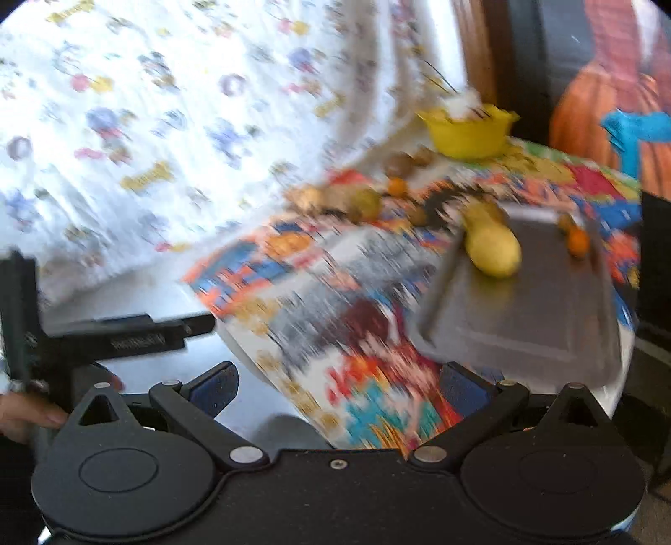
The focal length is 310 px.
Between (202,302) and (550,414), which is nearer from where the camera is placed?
(550,414)

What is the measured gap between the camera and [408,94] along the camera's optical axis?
0.549 metres

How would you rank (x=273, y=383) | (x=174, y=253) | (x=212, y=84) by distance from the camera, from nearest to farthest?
(x=273, y=383), (x=212, y=84), (x=174, y=253)

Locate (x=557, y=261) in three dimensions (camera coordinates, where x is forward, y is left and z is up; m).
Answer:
(0.314, -0.264, 0.035)

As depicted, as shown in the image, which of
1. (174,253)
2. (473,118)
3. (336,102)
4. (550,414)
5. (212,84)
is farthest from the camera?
(473,118)

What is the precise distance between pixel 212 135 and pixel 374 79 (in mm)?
336

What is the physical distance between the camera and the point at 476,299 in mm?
305

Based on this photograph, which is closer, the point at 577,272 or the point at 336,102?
the point at 577,272

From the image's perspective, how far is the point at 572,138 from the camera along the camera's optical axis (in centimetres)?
64.2

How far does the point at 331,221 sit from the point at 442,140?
1.022 feet

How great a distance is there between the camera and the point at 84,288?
0.330 m

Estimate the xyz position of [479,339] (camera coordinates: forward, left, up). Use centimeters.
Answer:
(26.6, -12.9, -4.5)

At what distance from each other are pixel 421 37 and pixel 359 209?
1.701 ft

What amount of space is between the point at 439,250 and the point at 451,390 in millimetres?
291

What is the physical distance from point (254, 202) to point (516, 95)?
81.1 centimetres

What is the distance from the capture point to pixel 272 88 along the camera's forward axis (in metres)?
0.373

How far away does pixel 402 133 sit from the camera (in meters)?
0.607

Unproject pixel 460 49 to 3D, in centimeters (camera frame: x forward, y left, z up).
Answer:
(55.1, -29.3, 57.9)

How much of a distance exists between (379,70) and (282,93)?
9.18 inches

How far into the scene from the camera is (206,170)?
37.2 cm

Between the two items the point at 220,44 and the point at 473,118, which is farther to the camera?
the point at 473,118

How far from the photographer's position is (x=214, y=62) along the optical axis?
0.307m

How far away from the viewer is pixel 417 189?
0.520m
